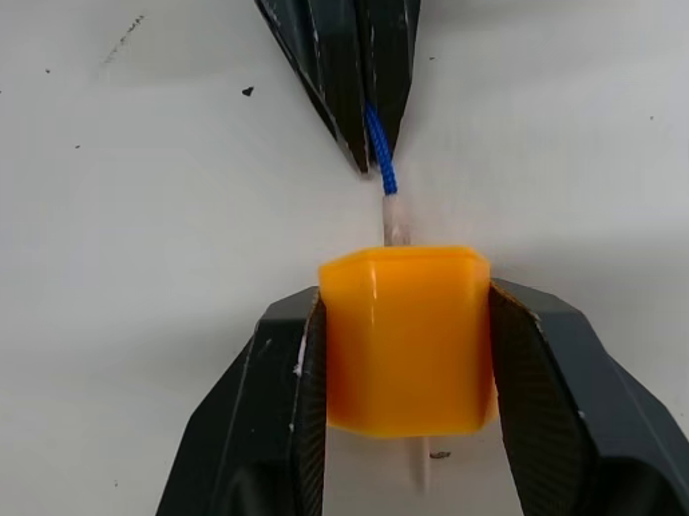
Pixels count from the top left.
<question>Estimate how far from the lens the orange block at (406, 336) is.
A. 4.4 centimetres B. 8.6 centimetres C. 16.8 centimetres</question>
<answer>B.</answer>
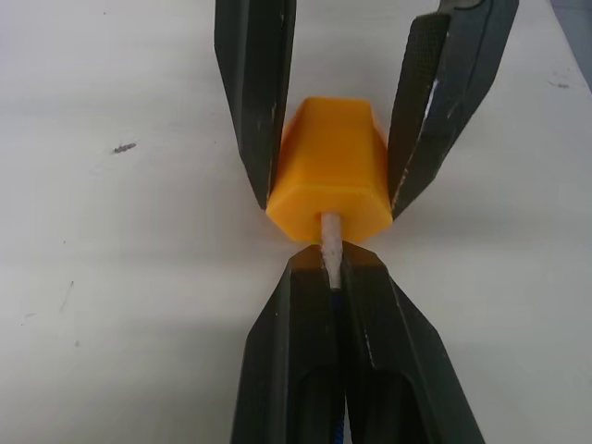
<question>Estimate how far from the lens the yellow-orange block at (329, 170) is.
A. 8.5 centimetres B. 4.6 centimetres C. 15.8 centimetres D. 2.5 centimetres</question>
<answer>A.</answer>
